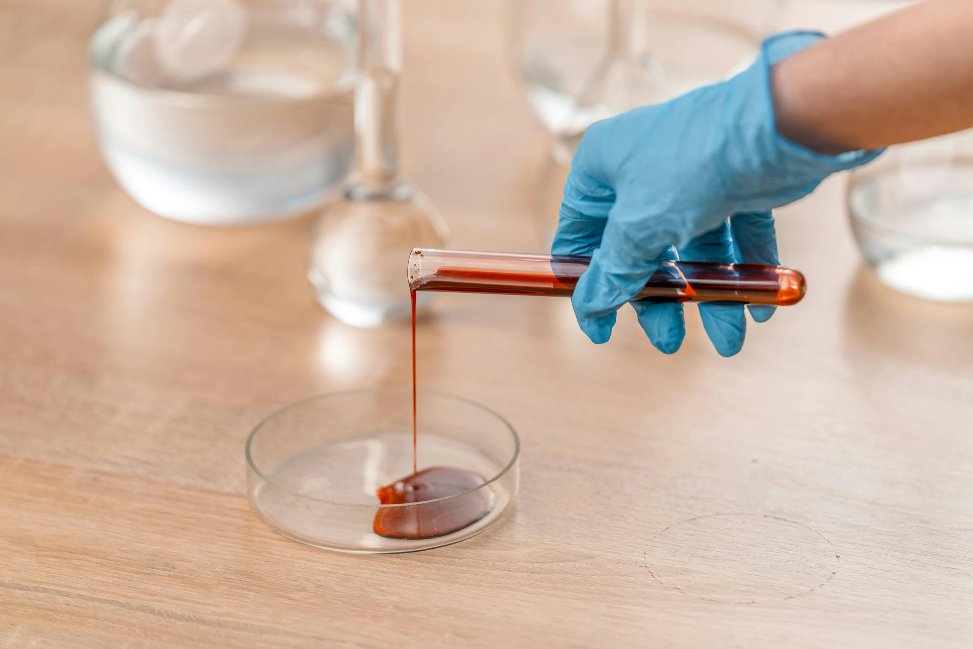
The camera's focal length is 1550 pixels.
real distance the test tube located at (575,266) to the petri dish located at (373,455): 5.0 in
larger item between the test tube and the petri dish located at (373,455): The test tube
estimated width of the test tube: 0.6 in
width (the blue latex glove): 3.5 in
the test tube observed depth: 22.7 in
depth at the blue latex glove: 21.2 in
